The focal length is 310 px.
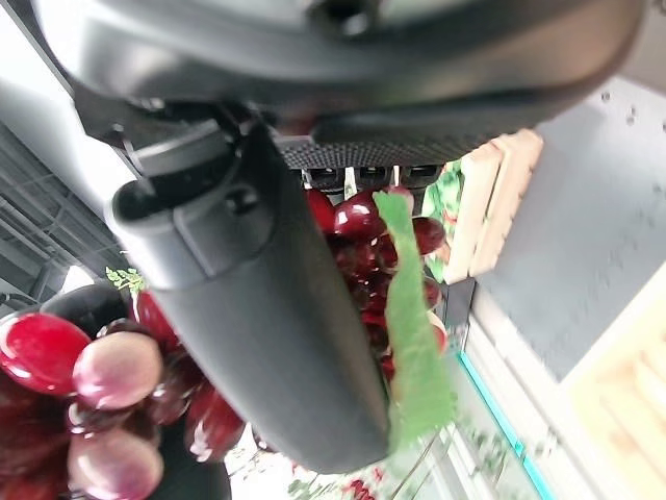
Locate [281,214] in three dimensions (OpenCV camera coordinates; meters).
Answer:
(-0.010, -0.009, 0.063)

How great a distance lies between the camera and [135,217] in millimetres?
55

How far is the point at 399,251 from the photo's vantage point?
10.7 cm

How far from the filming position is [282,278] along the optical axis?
0.065 meters

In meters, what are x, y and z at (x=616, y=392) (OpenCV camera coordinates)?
(0.482, 0.225, 0.526)

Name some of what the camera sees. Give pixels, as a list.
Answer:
- green leaf (416, 332)

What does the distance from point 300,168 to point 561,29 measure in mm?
62

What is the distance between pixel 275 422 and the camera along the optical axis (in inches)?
3.05

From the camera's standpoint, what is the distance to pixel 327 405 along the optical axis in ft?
0.260

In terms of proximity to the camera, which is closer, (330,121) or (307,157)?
(330,121)

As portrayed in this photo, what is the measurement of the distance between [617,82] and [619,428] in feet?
1.700

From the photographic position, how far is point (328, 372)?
0.076 metres

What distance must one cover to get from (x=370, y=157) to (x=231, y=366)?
2.43 inches

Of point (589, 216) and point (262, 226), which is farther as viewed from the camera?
point (589, 216)

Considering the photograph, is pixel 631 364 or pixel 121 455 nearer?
pixel 121 455

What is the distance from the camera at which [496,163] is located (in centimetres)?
54.2

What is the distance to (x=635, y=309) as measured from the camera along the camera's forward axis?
1.101 ft

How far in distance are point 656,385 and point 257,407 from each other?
708 mm
